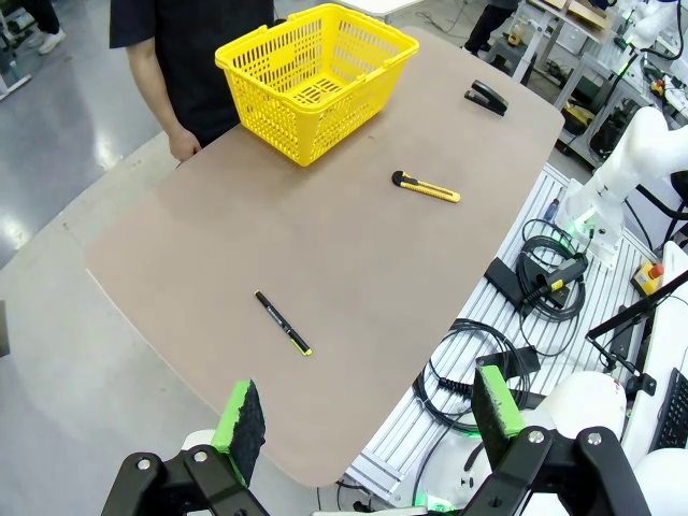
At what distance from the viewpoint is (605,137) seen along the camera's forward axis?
2.024 metres

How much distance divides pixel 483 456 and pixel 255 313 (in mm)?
415

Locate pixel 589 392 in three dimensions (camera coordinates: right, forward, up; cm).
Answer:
(27.2, 35.0, -14.5)

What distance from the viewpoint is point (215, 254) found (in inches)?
25.64

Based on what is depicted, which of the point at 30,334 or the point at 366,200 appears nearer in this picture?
the point at 366,200

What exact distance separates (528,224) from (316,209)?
0.600 meters

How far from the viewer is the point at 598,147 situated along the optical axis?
208.7 centimetres

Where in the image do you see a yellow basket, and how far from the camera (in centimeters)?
[316,79], 88.1 centimeters

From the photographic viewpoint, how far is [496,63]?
8.211ft

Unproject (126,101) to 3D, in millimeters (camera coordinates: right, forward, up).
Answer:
(-1372, 2073, 1016)

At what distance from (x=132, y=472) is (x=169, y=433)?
4.750 ft

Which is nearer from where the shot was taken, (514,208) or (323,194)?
(323,194)

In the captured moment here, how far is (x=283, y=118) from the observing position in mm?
642

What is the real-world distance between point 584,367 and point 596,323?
0.133m

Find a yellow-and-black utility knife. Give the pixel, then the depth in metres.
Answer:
(425, 187), 0.764 metres

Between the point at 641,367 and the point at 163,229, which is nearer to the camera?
the point at 163,229

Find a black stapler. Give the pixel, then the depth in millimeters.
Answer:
(487,99), 921 millimeters

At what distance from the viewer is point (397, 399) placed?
0.574m

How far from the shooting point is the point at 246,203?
2.315 feet

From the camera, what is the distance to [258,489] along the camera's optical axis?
47.55 inches
